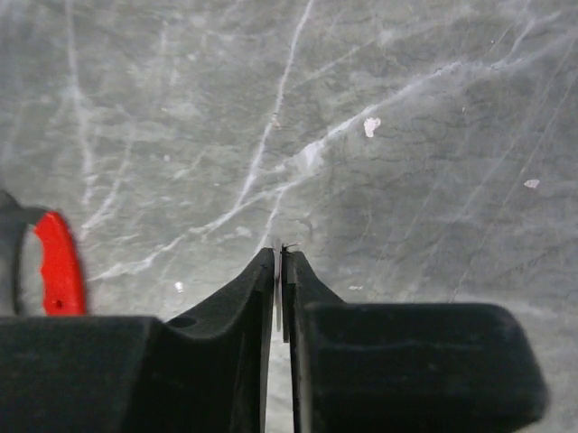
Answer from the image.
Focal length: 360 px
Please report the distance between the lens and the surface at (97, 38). about 207 mm
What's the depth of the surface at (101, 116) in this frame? about 211 mm
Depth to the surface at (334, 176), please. about 179 mm
